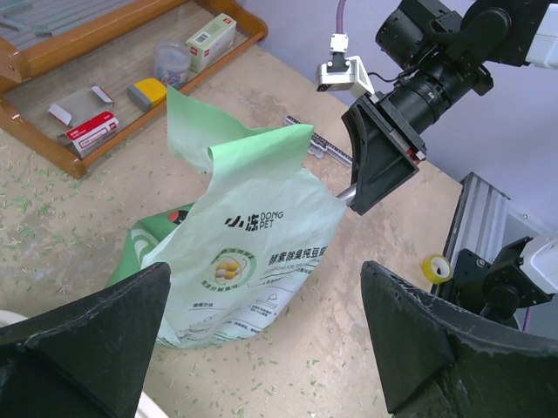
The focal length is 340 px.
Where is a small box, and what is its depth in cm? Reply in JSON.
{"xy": [214, 38], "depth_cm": 59.0}
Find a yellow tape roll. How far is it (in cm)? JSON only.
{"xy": [437, 267], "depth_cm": 57.6}
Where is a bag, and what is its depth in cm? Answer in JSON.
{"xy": [242, 247], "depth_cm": 27.7}
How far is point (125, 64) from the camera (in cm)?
57.6
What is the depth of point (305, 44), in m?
0.69
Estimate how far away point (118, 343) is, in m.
0.10
